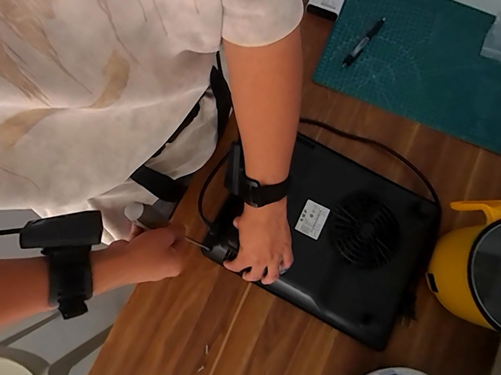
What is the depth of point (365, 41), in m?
0.65
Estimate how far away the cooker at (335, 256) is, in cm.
53.9
